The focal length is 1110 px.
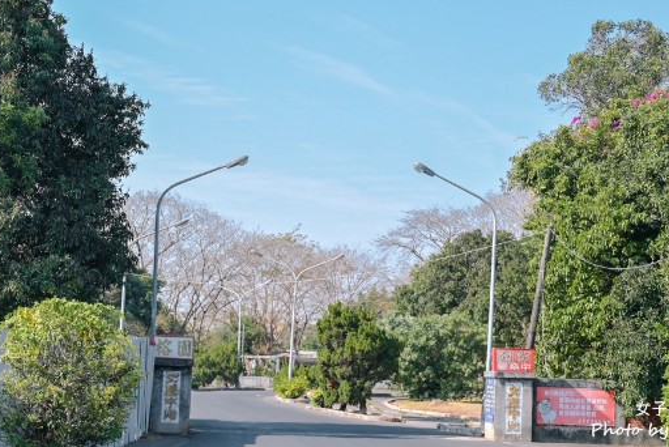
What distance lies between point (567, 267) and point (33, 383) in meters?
20.5

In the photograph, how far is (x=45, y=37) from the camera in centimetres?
2849

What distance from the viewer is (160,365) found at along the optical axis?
30.1m

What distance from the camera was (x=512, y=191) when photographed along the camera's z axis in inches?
2716

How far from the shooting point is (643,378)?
30481mm

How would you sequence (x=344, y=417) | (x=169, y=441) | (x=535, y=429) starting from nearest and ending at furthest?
1. (x=169, y=441)
2. (x=535, y=429)
3. (x=344, y=417)

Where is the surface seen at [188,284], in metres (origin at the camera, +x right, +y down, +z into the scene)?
(-10.25, 4.27, 77.54)

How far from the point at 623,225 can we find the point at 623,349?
348 cm

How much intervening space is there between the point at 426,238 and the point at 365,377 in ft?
108

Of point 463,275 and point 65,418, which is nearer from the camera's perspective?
point 65,418

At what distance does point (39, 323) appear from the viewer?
666 inches

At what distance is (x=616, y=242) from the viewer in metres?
31.8

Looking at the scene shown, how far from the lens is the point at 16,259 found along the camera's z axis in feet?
92.8

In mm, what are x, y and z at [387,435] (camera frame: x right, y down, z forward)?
(1514, 6097, 31910)

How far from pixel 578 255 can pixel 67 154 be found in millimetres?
14927

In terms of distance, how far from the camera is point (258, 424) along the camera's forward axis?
120 feet

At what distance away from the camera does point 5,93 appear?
26.5 m

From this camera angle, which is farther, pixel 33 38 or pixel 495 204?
pixel 495 204

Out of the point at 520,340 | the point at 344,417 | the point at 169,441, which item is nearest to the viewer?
the point at 169,441

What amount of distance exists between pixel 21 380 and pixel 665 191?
18.8 meters

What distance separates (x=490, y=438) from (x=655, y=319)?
596cm

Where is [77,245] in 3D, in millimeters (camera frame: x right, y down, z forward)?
(-6670, 561, 28537)
